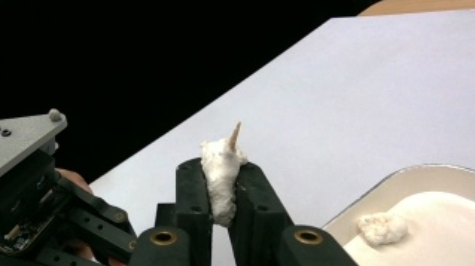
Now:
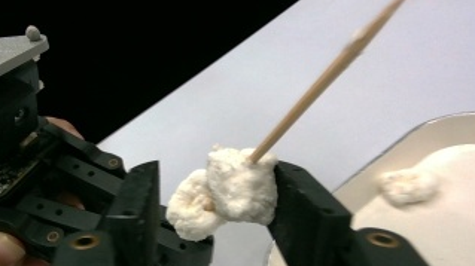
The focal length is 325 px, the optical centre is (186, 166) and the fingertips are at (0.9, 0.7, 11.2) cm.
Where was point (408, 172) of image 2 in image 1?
[382, 216]
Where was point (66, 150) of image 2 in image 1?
[77, 204]
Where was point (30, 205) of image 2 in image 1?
[48, 258]
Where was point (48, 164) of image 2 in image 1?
[62, 217]
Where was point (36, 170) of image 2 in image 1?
[52, 224]
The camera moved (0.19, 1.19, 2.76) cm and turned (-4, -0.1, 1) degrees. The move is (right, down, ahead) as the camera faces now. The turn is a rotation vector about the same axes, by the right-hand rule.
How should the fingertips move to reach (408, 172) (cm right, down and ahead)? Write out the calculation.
In image 1: (382, 216)
Lens distortion: small
Corrected for the turn = (382, 216) rotated by (4, 0.1, -1) degrees = (382, 190)
Shift in x = 382 − 408 = -26 px
Pixels from centre = 382 − 186 = 196 px
Depth = (focal length × move right − pixels from centre × move ahead) ÷ shift = (325 × 0.19 − 196 × 2.76) ÷ (-26) = (61.75 − 540.96) ÷ (-26) = -479.21 ÷ (-26) = 18.4 cm
Right of the camera = (x − centre x) × depth ÷ focal length = (408 − 186) × 18.4 ÷ 325 = 12.6 cm
Down from the camera = (y − centre y) × depth ÷ focal length = (172 − 166) × 18.4 ÷ 325 = 0.3 cm
Offset = (right, down, depth) − fingertips = (12.6, 0.3, 18.4) − (0.9, 0.7, 11.2) = (11.7, -0.4, 7.2) cm
Would closing now pinch that exact spot? no
